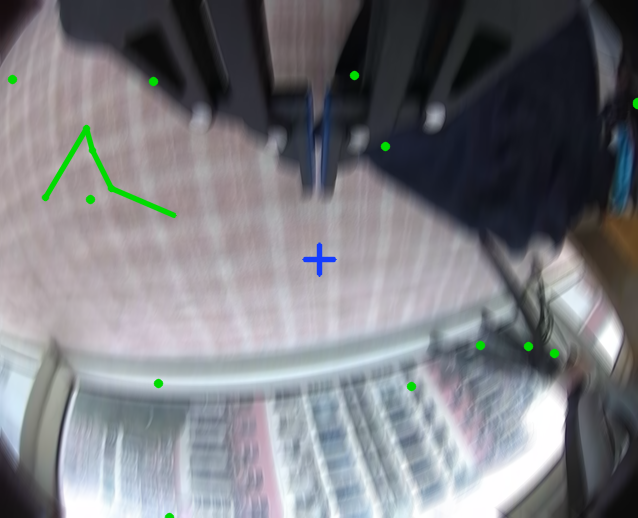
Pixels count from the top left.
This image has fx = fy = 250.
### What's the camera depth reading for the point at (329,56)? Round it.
12 centimeters

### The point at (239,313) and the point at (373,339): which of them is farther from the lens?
the point at (373,339)

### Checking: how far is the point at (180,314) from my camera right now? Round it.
21 centimeters

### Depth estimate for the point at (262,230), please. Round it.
18 centimeters

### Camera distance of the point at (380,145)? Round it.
16 centimeters

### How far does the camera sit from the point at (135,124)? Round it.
12 centimeters

